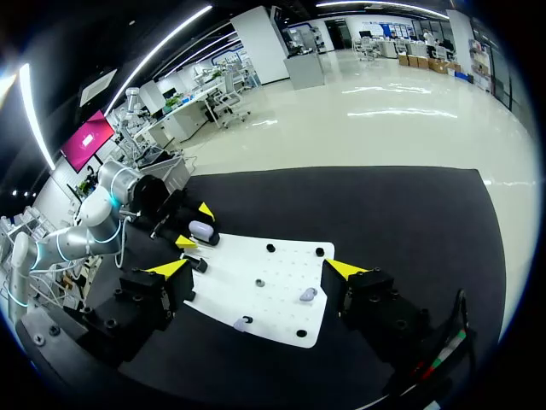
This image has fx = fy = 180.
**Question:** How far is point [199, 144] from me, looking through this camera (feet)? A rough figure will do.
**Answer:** approx. 10 feet

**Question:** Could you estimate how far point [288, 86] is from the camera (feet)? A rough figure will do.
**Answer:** approx. 12 feet

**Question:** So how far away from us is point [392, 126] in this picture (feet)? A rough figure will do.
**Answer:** approx. 5 feet

